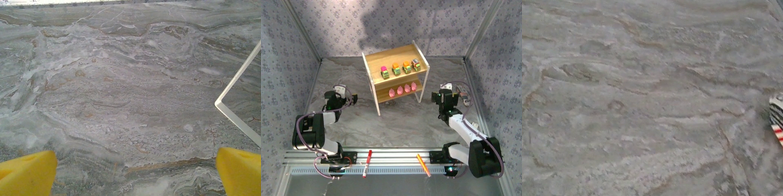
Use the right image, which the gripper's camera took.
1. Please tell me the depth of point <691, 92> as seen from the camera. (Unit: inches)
The depth is 11.6 inches.
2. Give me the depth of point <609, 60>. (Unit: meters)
The depth is 0.307 meters.
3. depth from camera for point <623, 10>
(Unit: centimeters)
Roughly 36.1 centimeters.
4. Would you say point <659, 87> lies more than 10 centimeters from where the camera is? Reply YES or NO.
YES
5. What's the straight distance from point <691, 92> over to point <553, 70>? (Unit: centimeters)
I'd say 13.5 centimeters.
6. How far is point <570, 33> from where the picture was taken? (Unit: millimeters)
326 millimeters or so.
